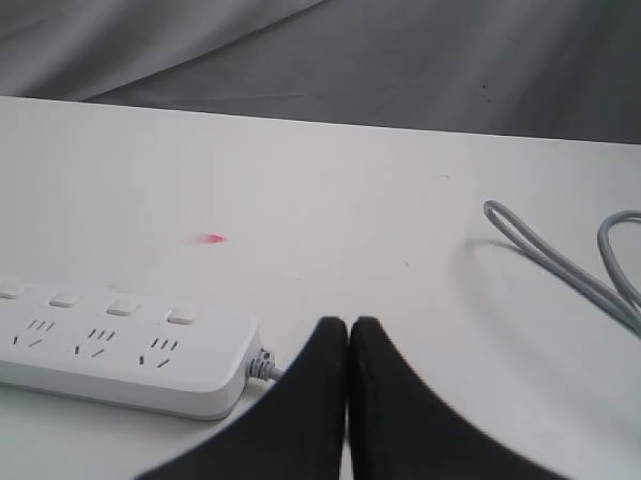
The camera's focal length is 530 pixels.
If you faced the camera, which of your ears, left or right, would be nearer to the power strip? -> right
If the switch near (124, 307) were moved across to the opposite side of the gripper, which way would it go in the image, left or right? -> right
